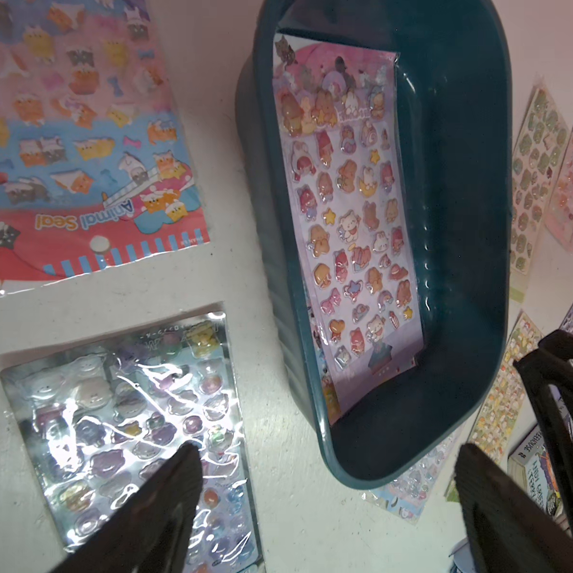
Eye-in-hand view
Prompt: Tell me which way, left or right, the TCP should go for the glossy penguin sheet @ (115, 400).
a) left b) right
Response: a) left

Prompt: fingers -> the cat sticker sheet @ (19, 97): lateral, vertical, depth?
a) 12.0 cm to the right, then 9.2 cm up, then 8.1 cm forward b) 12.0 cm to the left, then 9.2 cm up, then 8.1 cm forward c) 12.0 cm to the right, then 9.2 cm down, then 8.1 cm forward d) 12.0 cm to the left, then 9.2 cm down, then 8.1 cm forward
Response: b) 12.0 cm to the left, then 9.2 cm up, then 8.1 cm forward

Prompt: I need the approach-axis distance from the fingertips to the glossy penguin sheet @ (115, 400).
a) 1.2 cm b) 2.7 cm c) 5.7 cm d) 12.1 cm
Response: c) 5.7 cm

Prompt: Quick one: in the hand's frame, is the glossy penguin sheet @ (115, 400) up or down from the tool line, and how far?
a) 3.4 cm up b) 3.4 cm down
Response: b) 3.4 cm down

